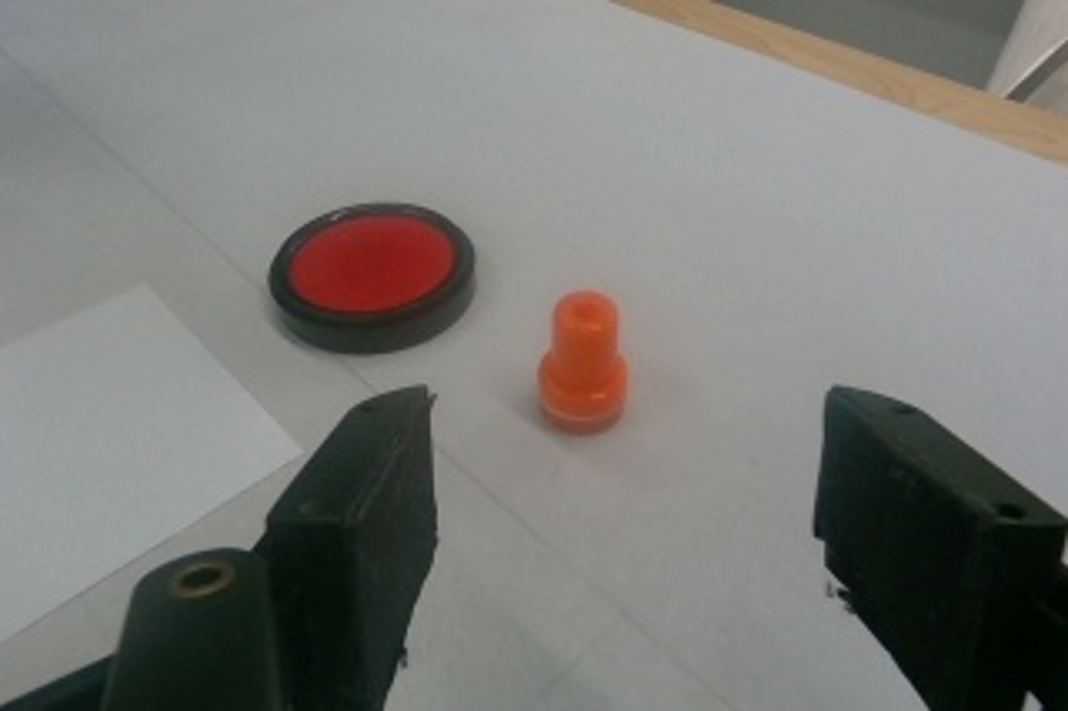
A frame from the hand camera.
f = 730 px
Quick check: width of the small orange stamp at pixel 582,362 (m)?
0.024 m
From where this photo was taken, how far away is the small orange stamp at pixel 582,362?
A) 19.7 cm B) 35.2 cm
A
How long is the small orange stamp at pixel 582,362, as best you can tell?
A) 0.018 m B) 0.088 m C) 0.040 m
C
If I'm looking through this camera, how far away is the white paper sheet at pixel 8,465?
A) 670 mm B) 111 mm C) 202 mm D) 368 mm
C
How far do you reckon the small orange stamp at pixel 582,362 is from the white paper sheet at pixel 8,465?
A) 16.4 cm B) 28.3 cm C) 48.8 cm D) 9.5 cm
A
